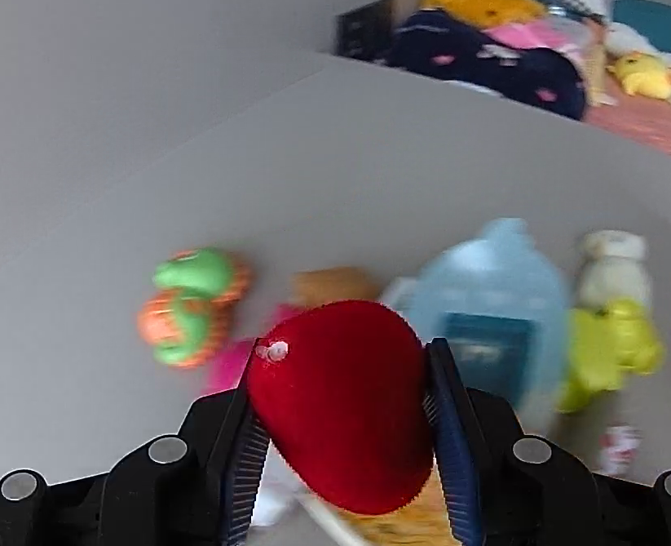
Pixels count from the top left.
[request] How far away does the point at (303,148) sit from the point where this was shot? Use millimeters.
[reply] It's about 415 millimetres away.
[request] I'm wondering how far the point at (646,135) is from the point at (540,106). Use millimeters.
[reply] It comes to 742 millimetres.
[request] Depth estimate for the point at (540,106), please. Use millimeters.
[reply] The camera is 569 millimetres from the point at (540,106).
[request] From this vantage point, how far off is the point at (646,135)? Use millimeters.
[reply] About 1065 millimetres.
[request] I'd like to know which is nearer the camera: the point at (262,525) or the point at (563,498).
[reply] The point at (563,498) is closer.
[request] What's the distance from my viewpoint to the point at (76,350)? Use millimeters.
[reply] Estimated at 256 millimetres.
